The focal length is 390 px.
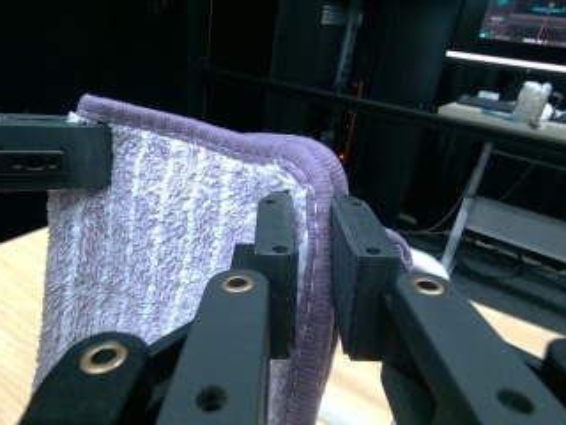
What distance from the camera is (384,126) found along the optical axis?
1814 mm

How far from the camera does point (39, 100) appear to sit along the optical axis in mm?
1119

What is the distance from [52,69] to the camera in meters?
1.12

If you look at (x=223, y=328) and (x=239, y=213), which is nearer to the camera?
(x=223, y=328)

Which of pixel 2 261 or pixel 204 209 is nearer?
pixel 204 209

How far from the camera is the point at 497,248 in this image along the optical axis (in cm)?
194.2

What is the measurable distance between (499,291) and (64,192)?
1.83m

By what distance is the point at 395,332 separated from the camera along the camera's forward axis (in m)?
0.07

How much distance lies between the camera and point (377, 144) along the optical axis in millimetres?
1877

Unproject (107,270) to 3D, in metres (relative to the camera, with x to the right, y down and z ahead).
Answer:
(-0.067, 0.022, 0.145)

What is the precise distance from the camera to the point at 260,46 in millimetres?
1379

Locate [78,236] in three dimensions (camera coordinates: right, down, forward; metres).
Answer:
(-0.080, 0.009, 0.149)

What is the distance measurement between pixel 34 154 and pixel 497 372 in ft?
0.48

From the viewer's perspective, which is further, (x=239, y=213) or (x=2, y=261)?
(x=2, y=261)

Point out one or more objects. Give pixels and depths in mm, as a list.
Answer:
- darker purple hem (312, 293): 93 mm

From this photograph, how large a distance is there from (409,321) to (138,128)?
0.369ft

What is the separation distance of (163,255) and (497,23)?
1.58 m

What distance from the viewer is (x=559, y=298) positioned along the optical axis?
164.5 cm
